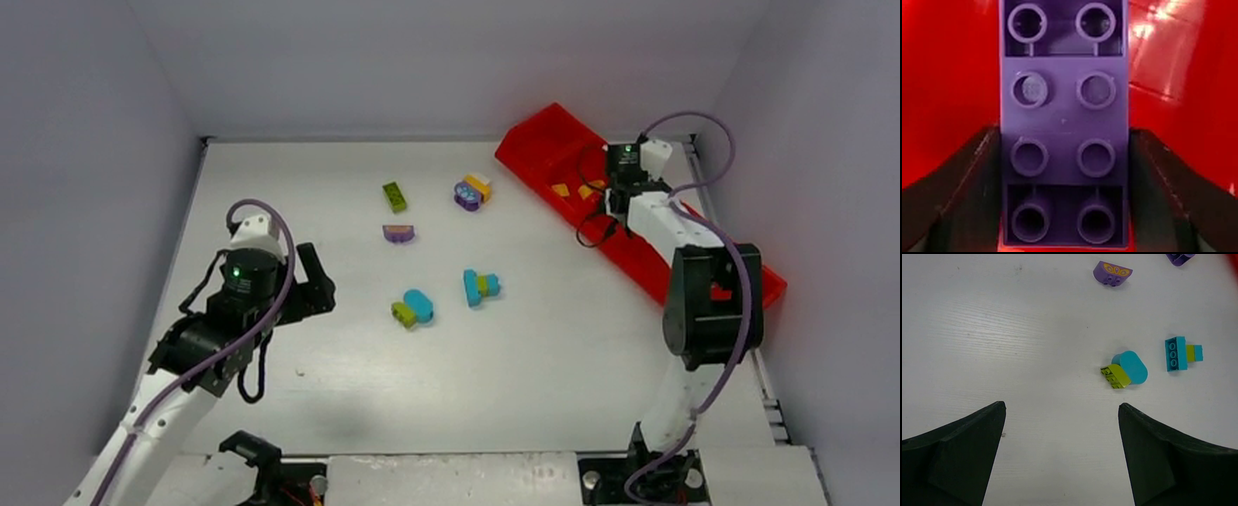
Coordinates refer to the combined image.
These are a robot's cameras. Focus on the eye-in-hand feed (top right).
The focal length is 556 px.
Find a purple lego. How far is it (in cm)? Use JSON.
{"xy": [1064, 115], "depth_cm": 13.5}
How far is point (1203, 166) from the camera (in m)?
0.198
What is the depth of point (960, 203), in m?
0.095
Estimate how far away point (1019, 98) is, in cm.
13.5
